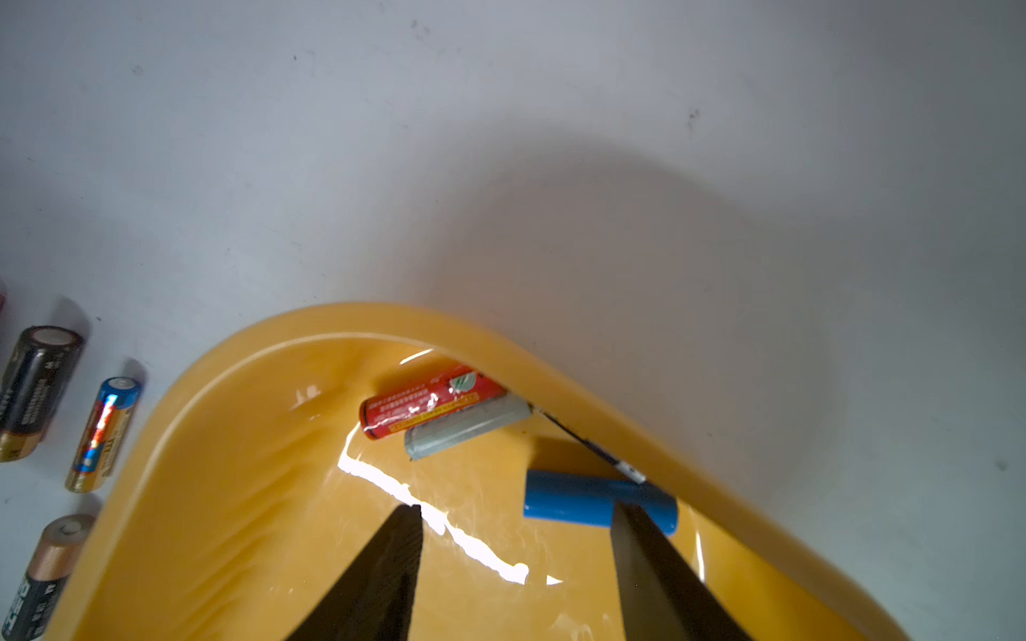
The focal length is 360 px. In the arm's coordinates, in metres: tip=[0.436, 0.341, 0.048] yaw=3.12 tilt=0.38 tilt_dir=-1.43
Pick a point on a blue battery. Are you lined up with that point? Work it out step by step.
Blue battery: pixel (566, 496)
Where the gripper would land: (519, 467)
Offset right in the image: about 0.016 m
Offset up in the image: about -0.005 m
Image right, in the arm's axes = (cos(yaw), sin(yaw)) = (cos(3.12), sin(3.12)) = (-1.000, 0.022)
Image up, in the arm's axes = (-sin(yaw), cos(yaw)) = (-0.022, -1.000)
Move = offset right * image right + offset up * image up = 0.016 * (-1.000, 0.022) + (-0.005) * (-0.022, -1.000) = (-0.016, 0.005) m
New position = tip + move = (0.436, 0.341) + (-0.016, 0.005) = (0.420, 0.346) m
Distance to move = sqrt((-0.016)^2 + 0.005^2) = 0.017 m
Lined up (within 0.02 m)? 0.017 < 0.02, so yes
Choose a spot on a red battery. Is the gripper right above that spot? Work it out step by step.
Red battery: pixel (429, 402)
Where the gripper would land: (519, 467)
Offset right in the image: about -0.029 m
Offset up in the image: about 0.023 m
Image right, in the arm's axes = (cos(yaw), sin(yaw)) = (cos(3.12), sin(3.12)) = (-1.000, 0.022)
Image up, in the arm's axes = (-sin(yaw), cos(yaw)) = (-0.022, -1.000)
Move = offset right * image right + offset up * image up = -0.029 * (-1.000, 0.022) + 0.023 * (-0.022, -1.000) = (0.028, -0.024) m
New position = tip + move = (0.436, 0.341) + (0.028, -0.024) = (0.464, 0.317) m
Distance to move = sqrt(0.028^2 + (-0.024)^2) = 0.037 m
Lined up (within 0.02 m)? 0.037 >= 0.02, so no
